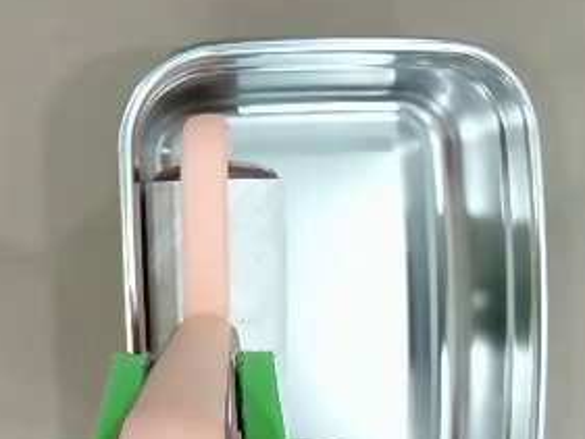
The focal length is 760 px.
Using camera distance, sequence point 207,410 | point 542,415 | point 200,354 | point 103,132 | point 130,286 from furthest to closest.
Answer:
point 103,132
point 542,415
point 130,286
point 200,354
point 207,410

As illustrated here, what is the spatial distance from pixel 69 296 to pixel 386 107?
13.0cm

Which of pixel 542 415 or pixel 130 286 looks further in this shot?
pixel 542 415

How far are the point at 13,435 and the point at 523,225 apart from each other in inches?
7.37

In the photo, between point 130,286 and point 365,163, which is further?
point 365,163

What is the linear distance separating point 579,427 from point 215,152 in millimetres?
212

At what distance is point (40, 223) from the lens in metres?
0.250

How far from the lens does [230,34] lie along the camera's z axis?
26.3cm

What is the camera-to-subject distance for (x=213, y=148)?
17.4cm

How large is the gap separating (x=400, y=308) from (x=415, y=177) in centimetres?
4.8

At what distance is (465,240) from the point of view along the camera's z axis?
266mm

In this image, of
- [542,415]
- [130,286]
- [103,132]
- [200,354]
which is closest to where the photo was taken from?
[200,354]

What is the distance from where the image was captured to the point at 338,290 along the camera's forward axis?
0.272 m

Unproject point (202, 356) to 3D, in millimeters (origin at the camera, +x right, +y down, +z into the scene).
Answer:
(-16, 26, 139)

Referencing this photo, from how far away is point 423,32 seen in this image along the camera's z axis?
27.8 centimetres

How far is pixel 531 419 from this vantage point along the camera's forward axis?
22.7 centimetres

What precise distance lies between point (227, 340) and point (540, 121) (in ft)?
0.608

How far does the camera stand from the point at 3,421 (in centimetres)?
24.8

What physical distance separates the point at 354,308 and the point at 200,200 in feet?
0.386

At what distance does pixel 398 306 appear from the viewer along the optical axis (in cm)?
27.7

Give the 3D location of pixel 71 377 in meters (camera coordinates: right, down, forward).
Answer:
(-0.076, 0.056, 0.253)

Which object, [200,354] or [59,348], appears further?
[59,348]

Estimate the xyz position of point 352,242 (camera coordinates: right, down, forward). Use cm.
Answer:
(2.2, 0.8, 27.3)
